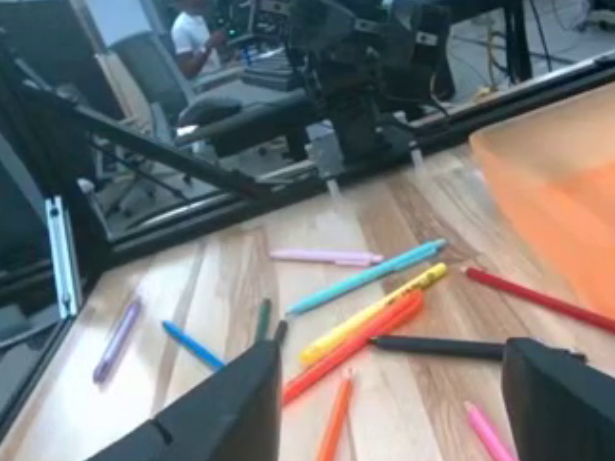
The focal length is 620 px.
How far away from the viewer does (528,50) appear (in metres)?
1.44

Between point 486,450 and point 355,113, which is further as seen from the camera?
point 355,113

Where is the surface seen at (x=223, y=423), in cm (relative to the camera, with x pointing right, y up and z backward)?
(-1.0, -2.3, -7.3)

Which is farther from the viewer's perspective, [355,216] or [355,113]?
[355,113]

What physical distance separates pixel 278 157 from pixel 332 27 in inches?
23.00

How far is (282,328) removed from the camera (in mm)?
489

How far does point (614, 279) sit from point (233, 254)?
1.395ft

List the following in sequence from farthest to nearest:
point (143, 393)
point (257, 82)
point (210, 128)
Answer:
point (257, 82) > point (210, 128) > point (143, 393)

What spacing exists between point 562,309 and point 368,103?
0.42m

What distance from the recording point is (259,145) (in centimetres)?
113.6

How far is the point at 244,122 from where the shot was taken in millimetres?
1106

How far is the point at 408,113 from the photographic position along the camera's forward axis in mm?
863

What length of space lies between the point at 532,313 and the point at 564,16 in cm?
540.5

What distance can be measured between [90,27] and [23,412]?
12.703 feet

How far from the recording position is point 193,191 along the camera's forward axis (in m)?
0.84

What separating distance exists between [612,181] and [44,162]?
61.4 centimetres

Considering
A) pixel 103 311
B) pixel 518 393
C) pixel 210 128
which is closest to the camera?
pixel 518 393

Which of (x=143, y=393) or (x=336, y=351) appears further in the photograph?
(x=143, y=393)

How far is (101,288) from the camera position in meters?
0.74

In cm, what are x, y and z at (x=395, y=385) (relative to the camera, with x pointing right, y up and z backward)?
(5.4, -9.6, -37.8)

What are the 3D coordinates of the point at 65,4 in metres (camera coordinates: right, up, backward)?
(-1.483, 1.386, -3.916)

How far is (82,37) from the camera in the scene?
155.81 inches

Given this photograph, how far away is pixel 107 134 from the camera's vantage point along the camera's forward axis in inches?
29.25
